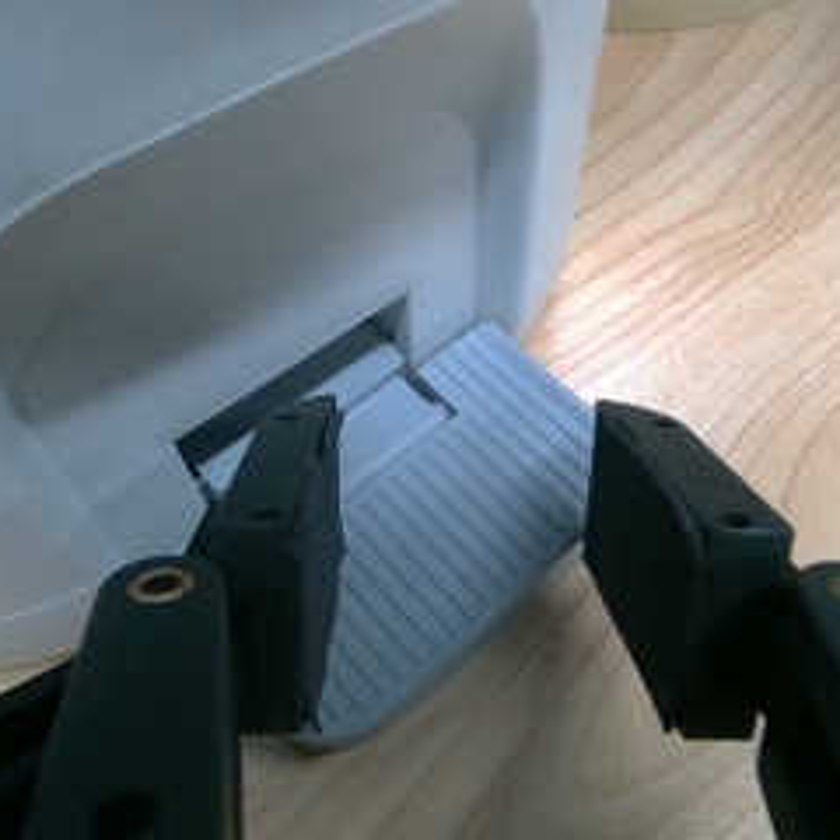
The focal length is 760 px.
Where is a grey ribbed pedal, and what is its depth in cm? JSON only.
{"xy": [460, 516], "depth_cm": 9.9}
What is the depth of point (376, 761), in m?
0.10
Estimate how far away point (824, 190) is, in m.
0.17
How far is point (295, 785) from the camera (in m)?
0.10
